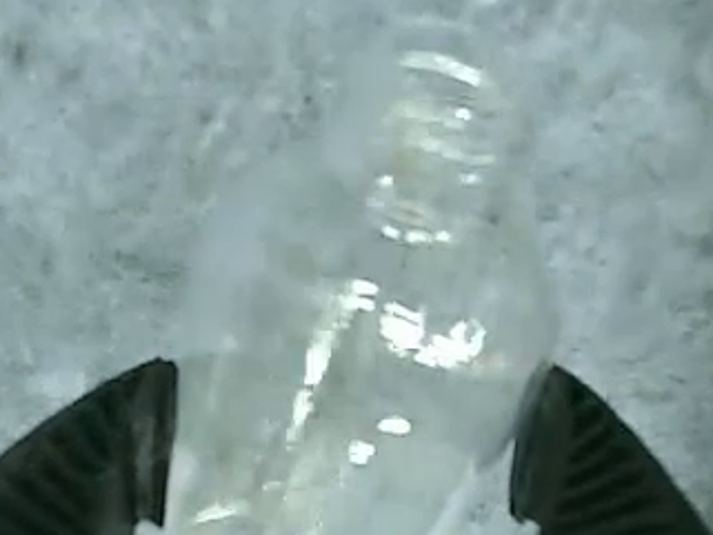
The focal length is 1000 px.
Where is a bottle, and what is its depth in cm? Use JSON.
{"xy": [372, 307], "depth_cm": 14.3}
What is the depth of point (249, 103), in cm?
13.5
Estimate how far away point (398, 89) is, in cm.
13.0
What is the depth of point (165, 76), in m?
0.134
